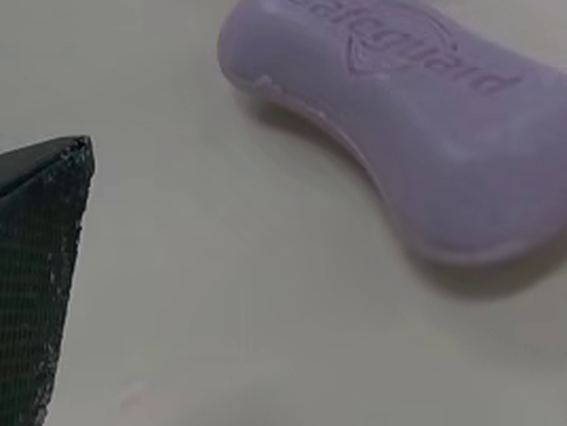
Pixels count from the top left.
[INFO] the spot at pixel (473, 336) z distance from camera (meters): 0.144
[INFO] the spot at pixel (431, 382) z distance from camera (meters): 0.139
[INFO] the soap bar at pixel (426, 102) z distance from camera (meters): 0.149
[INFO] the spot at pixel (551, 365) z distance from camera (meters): 0.137
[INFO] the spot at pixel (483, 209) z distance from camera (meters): 0.139
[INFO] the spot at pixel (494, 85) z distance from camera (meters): 0.151
